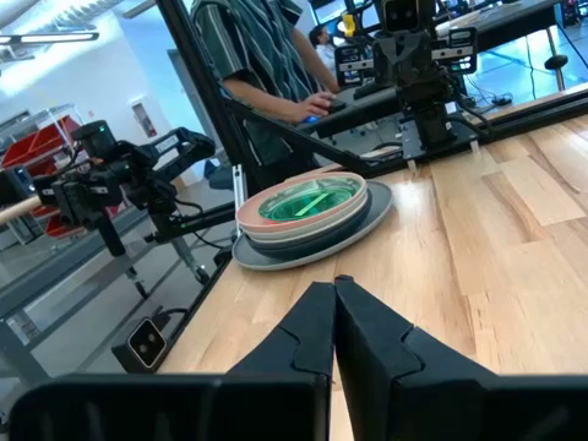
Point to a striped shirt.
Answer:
(260,61)

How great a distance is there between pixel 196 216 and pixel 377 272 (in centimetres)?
57.8

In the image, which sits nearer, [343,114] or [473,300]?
[473,300]

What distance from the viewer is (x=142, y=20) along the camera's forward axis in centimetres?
548.7

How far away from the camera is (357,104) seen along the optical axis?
1260mm

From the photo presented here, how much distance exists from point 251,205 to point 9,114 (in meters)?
6.07

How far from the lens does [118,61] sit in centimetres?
543.7

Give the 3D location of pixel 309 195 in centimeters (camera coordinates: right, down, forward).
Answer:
(2.4, -3.9, 62.7)

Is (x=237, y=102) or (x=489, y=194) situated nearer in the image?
(x=489, y=194)

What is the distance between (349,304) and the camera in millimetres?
88

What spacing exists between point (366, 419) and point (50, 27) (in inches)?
256.83

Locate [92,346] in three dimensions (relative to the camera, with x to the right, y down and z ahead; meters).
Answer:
(-1.183, 0.738, 2.336)

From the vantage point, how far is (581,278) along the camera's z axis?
318 millimetres

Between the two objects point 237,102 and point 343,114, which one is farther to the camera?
point 343,114

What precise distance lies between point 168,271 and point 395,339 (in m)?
3.03

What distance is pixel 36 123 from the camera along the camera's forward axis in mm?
5308

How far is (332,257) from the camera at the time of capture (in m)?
0.52

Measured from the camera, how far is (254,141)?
801 millimetres
